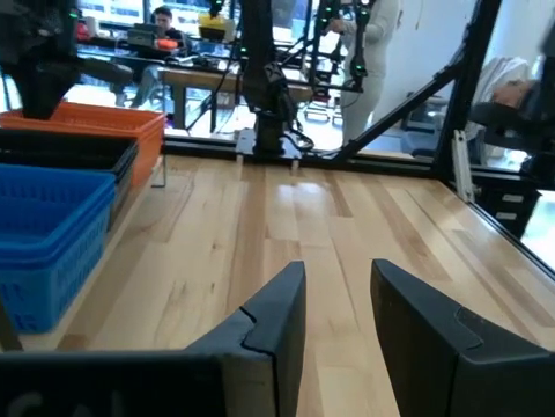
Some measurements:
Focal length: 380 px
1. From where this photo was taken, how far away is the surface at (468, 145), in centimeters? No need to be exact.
about 81 cm
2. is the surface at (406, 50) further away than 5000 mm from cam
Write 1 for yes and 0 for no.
0
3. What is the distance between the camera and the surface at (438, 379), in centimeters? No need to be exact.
about 6 cm
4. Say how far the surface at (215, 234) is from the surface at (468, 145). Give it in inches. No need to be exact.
about 25 in
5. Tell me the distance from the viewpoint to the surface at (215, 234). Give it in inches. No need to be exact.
about 19 in
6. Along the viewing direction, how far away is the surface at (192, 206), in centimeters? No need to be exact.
about 54 cm
